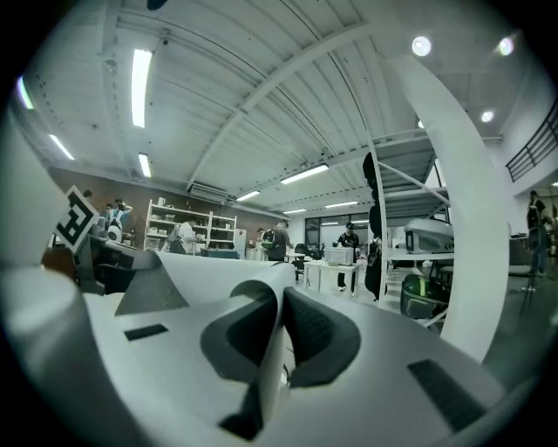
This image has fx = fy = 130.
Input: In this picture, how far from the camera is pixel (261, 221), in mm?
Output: about 6488mm
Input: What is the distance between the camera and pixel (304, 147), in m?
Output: about 2.351m
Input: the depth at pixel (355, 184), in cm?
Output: about 367.5cm
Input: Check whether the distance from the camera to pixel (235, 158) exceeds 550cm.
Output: no
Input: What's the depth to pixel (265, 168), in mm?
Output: about 3211mm
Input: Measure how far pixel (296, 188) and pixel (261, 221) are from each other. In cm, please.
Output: about 288.3cm
